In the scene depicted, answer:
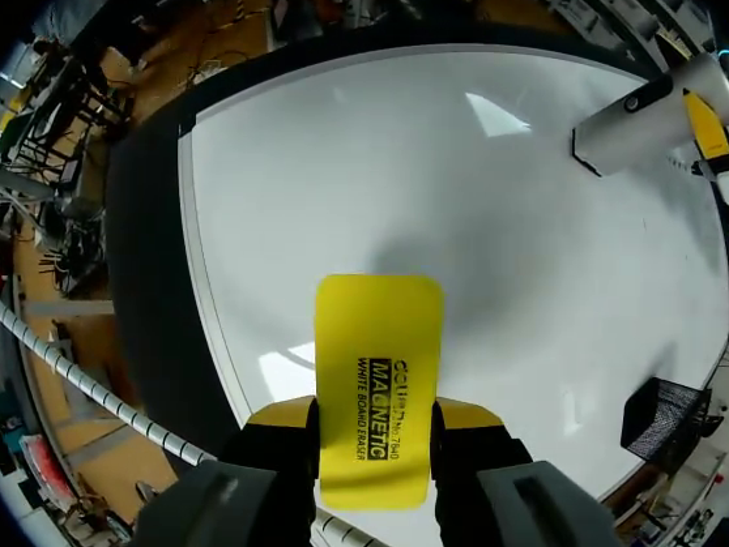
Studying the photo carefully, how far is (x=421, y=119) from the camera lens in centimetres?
19.9

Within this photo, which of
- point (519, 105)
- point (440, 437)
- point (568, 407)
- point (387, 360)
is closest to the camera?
point (440, 437)

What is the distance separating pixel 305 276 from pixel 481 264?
5.03 inches

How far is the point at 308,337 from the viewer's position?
0.19m

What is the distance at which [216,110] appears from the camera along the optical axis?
21.0 centimetres

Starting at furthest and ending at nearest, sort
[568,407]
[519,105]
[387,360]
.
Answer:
[519,105] → [568,407] → [387,360]

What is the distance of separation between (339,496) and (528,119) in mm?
311

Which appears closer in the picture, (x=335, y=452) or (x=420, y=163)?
(x=335, y=452)

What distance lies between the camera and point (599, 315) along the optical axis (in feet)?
0.59

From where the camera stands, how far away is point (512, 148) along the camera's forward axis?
194mm

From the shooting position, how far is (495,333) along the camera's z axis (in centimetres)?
18.4

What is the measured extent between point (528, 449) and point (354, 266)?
221 millimetres

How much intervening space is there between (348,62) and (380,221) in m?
0.17

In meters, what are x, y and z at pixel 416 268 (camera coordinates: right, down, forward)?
(0.036, -0.004, 0.190)

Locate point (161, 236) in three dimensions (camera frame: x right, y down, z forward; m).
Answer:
(-0.188, -0.035, 0.202)

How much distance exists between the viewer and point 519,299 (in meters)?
0.18

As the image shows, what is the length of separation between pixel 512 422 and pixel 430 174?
0.691 feet

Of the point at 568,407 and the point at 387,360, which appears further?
the point at 568,407

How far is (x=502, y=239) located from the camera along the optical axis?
0.19 meters

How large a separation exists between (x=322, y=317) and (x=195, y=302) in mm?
159

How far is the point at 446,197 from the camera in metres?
0.19

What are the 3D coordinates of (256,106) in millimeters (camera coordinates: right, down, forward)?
(-101, -155, 207)
